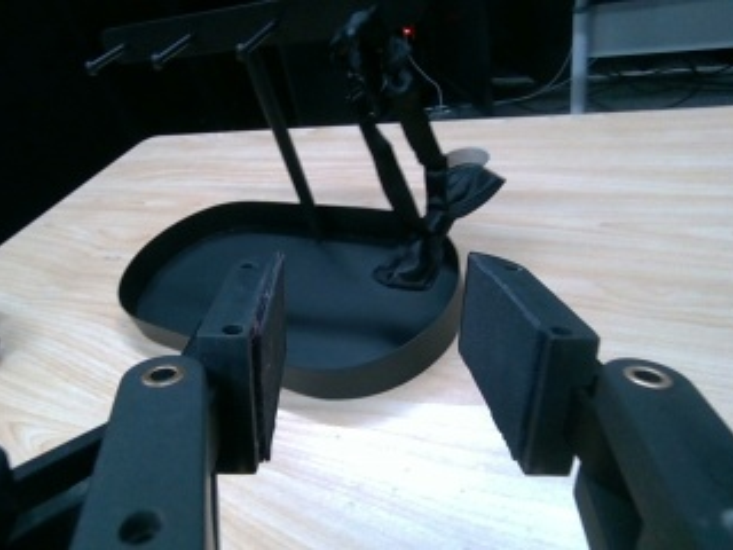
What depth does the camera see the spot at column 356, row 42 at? 0.246 m, roughly.
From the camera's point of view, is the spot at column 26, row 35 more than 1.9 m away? no
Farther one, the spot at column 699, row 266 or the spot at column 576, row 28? The more distant is the spot at column 576, row 28.
